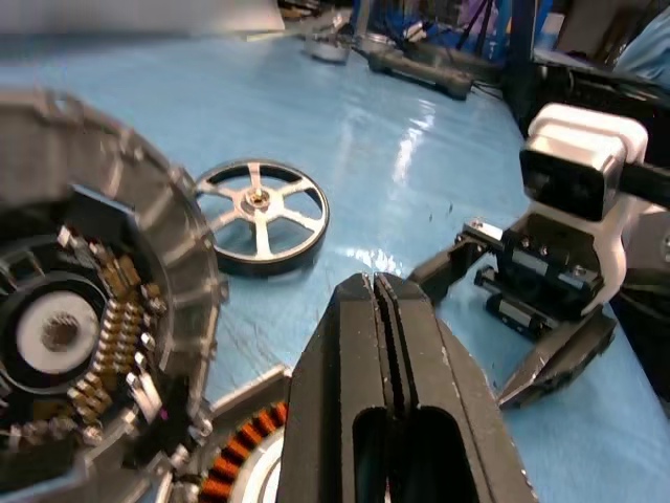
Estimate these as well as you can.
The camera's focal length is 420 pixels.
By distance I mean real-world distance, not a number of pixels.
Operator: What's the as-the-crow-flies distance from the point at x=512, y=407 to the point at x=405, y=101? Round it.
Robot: roughly 22 inches
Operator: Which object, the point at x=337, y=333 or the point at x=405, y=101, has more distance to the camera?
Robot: the point at x=405, y=101
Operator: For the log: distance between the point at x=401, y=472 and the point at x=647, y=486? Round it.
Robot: roughly 7 inches
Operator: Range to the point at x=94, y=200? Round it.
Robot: roughly 4 inches
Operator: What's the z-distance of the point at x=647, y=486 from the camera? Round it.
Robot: roughly 7 inches
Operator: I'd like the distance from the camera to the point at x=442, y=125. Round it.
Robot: roughly 22 inches
